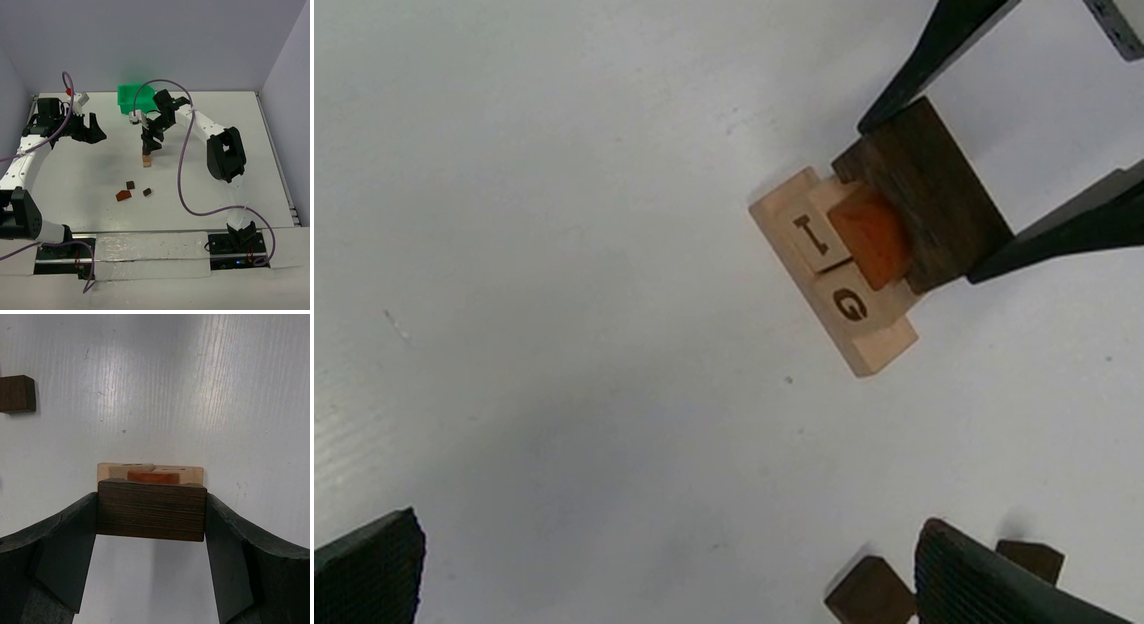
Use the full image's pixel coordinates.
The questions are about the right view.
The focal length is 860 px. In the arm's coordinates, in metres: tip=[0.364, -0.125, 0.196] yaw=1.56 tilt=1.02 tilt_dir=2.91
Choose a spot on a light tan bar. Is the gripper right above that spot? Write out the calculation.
Light tan bar: pixel (830, 277)
Where the gripper would land: (518, 520)
Offset right in the picture ≈ 0.120 m
Offset up in the picture ≈ 0.100 m
Picture right, in the arm's axes = (cos(yaw), sin(yaw)) = (cos(1.56), sin(1.56)) = (0.011, 1.000)
Picture up, in the arm's axes = (-sin(yaw), cos(yaw)) = (-1.000, 0.011)
Move = offset right × picture right + offset up × picture up = 0.120 × (0.011, 1.000) + 0.100 × (-1.000, 0.011) = (-0.099, 0.121) m
Goal = tip + move = (0.364, -0.125) + (-0.099, 0.121) = (0.265, -0.004) m
Length of the move = √((-0.099)² + 0.121²) = 0.156 m
Lined up (within 0.02 m)? 0.156 ≥ 0.02, so no
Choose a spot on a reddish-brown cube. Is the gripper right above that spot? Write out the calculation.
Reddish-brown cube: pixel (875, 235)
Where the gripper would land: (518, 520)
Offset right in the picture ≈ 0.119 m
Offset up in the picture ≈ 0.107 m
Picture right, in the arm's axes = (cos(yaw), sin(yaw)) = (cos(1.56), sin(1.56)) = (0.011, 1.000)
Picture up, in the arm's axes = (-sin(yaw), cos(yaw)) = (-1.000, 0.011)
Move = offset right × picture right + offset up × picture up = 0.119 × (0.011, 1.000) + 0.107 × (-1.000, 0.011) = (-0.106, 0.120) m
Goal = tip + move = (0.364, -0.125) + (-0.106, 0.120) = (0.258, -0.005) m
Length of the move = √((-0.106)² + 0.120²) = 0.160 m
Lined up (within 0.02 m)? 0.160 ≥ 0.02, so no
